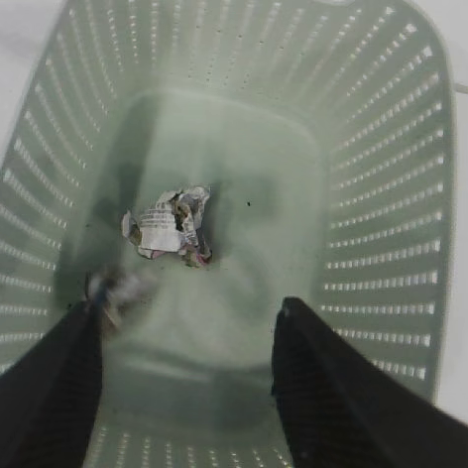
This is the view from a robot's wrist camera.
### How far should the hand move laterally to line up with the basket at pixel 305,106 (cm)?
right by 6.8

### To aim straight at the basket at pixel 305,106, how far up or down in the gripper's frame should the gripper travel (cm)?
up by 1.6

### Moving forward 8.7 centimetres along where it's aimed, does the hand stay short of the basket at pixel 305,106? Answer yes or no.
Yes

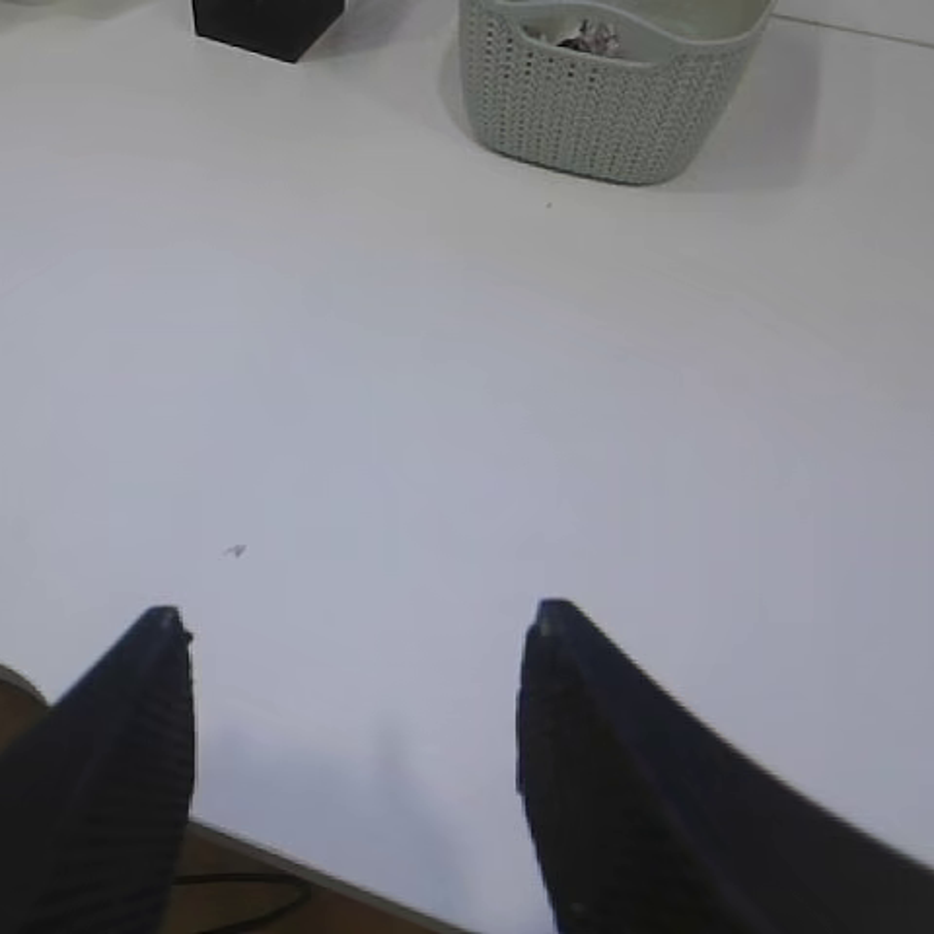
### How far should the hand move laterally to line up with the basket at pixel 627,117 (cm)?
right by 14.5

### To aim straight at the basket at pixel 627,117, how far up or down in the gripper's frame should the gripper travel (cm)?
up by 1.7

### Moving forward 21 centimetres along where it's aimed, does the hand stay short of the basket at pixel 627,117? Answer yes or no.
Yes

